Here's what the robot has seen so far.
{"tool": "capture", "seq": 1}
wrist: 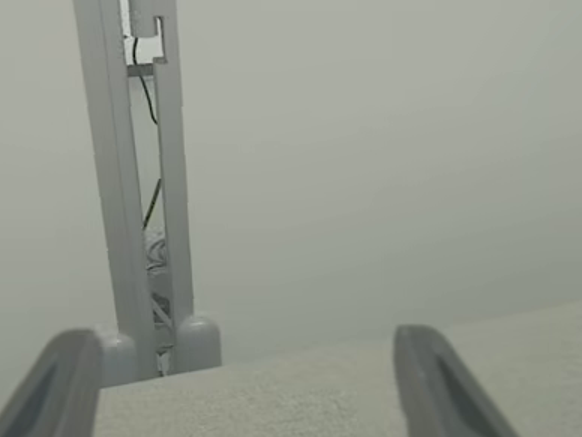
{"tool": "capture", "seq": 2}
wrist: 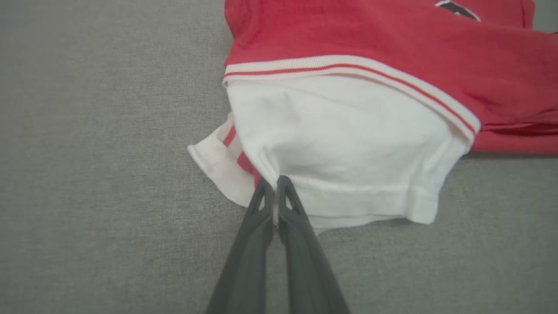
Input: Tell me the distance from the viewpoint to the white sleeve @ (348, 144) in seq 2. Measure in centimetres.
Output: Close to 10.0 cm.
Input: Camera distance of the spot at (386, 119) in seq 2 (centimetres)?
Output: It's 10.7 cm away.
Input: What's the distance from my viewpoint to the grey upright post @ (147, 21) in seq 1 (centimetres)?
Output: About 56.0 cm.
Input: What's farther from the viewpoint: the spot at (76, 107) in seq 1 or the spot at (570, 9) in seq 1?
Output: The spot at (570, 9) in seq 1.
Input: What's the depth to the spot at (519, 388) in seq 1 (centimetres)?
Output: The depth is 34.8 cm.
